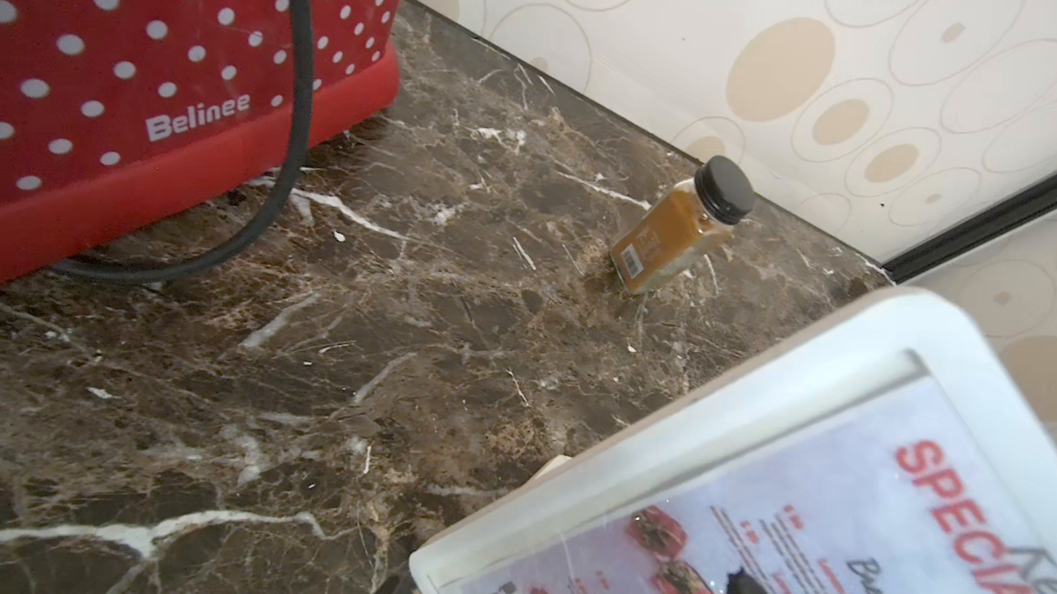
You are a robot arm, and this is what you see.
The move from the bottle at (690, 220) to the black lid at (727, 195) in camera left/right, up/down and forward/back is 1.9 cm to the right, 1.1 cm up and 1.6 cm back.
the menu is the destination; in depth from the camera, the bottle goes closer
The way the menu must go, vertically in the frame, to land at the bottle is up.
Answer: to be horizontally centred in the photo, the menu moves left.
